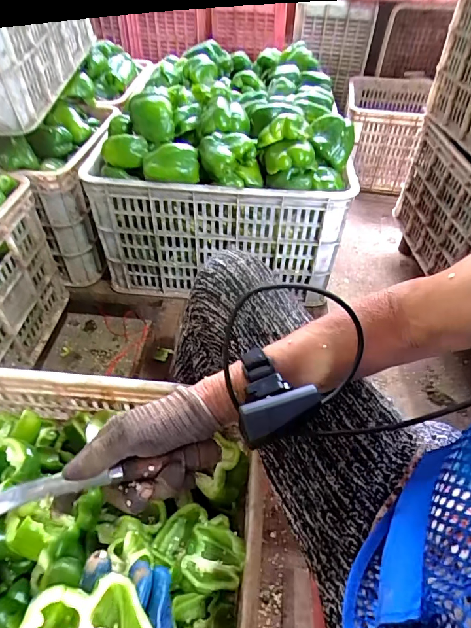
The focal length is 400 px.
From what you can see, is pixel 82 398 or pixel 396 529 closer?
pixel 396 529

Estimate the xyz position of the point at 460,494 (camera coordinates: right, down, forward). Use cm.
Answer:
(12.7, 10.2, 22.5)

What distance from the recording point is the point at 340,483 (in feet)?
1.17

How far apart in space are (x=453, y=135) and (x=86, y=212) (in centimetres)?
81.8

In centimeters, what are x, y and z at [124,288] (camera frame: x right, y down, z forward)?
(-25.4, -5.8, 90.7)

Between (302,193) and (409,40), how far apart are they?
1.69 m

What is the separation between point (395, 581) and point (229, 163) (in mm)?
622

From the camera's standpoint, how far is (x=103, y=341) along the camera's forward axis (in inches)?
37.81

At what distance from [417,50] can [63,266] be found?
1884 mm

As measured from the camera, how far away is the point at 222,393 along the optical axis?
35.4cm

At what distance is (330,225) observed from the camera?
751 millimetres

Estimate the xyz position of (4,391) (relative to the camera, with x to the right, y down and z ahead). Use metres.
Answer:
(-0.341, 0.115, 0.587)

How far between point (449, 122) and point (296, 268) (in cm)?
50.5

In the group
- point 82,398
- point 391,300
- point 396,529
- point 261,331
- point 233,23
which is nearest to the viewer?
point 396,529

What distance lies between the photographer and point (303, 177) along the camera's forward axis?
2.317 ft

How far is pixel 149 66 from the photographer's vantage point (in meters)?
1.09

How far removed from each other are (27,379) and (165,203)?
38.0 cm

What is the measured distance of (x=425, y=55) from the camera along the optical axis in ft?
5.81

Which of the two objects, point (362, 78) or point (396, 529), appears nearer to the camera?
point (396, 529)

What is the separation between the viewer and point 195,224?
0.77m

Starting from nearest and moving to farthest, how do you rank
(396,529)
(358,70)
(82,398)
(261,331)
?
1. (396,529)
2. (261,331)
3. (82,398)
4. (358,70)

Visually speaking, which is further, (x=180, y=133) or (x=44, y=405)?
(x=180, y=133)

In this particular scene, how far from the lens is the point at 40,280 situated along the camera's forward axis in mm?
785
